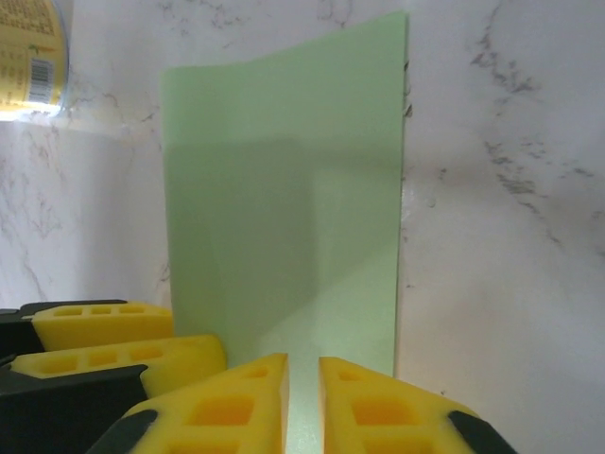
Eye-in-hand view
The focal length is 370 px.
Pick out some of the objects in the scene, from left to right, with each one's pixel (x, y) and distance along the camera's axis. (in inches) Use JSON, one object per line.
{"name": "yellow can", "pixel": [34, 59], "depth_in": 8.4}
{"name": "green paper sheet", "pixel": [283, 169], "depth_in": 4.5}

